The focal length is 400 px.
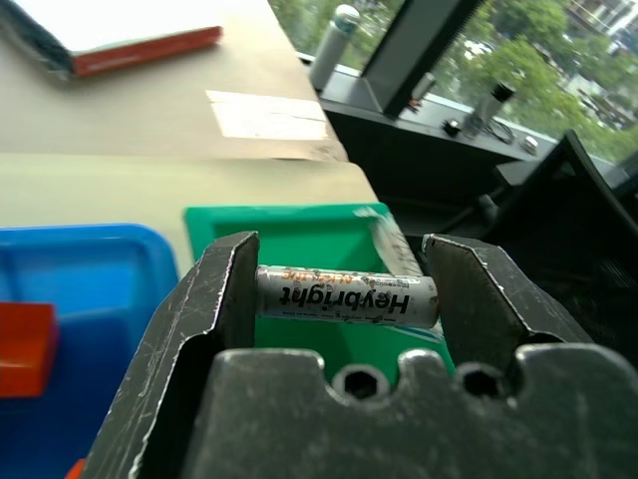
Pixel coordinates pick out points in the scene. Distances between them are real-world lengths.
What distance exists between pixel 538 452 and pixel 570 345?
0.021 m

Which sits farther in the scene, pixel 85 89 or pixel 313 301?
pixel 85 89

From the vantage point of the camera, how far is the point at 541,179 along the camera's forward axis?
807 mm

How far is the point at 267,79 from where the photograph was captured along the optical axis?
44.4cm

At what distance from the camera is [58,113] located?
0.893ft

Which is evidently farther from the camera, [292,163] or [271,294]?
[292,163]

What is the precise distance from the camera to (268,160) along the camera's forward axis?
328 millimetres

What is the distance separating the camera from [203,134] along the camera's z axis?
330mm

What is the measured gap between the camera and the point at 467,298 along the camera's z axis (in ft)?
0.264

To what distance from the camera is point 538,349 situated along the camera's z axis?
6.0 cm

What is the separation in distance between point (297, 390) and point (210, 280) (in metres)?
0.027

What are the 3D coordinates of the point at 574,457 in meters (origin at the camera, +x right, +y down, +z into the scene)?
(0.031, 0.026, 0.046)

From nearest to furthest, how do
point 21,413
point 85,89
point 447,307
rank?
point 447,307 → point 21,413 → point 85,89

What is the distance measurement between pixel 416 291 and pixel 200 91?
33.5 cm

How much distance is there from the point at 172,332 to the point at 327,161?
326 millimetres

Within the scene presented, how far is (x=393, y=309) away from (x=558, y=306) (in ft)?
0.137

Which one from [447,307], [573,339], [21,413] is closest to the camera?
[573,339]

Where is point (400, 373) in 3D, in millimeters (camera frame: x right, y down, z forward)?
(13, 20, 58)

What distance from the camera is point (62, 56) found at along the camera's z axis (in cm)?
29.8

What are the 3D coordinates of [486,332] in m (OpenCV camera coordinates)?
(0.032, 0.017, 0.071)

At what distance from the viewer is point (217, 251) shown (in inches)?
3.34

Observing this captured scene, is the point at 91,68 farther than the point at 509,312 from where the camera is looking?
Yes

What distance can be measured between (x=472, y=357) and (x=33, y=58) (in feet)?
1.197
